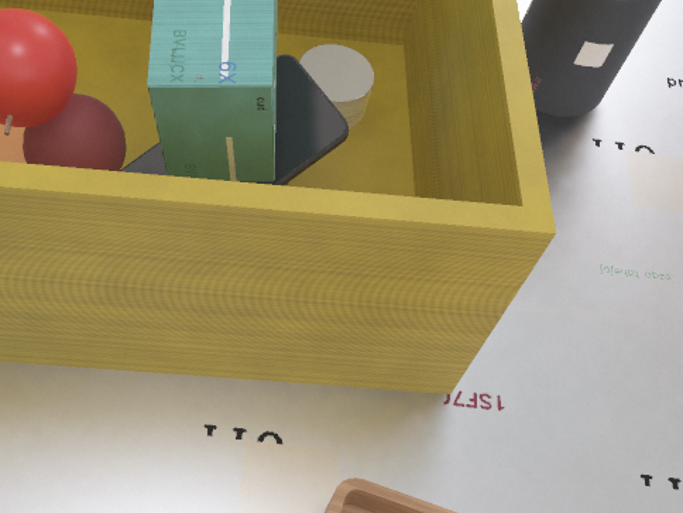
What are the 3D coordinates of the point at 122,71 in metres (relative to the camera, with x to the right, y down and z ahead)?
(-0.156, -0.131, 0.676)

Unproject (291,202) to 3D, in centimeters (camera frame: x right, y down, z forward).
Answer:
(-2.3, -2.4, 42.9)

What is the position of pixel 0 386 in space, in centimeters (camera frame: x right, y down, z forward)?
(-19.5, 7.4, 53.3)

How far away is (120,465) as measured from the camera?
1.711ft

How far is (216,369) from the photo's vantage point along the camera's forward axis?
1.817ft

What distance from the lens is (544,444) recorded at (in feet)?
1.898

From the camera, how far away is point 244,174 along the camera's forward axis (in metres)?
0.549

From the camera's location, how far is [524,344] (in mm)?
615

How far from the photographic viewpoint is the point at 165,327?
511 millimetres

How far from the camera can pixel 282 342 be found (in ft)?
1.732

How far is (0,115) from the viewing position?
0.469 meters

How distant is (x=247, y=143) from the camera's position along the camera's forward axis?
520mm
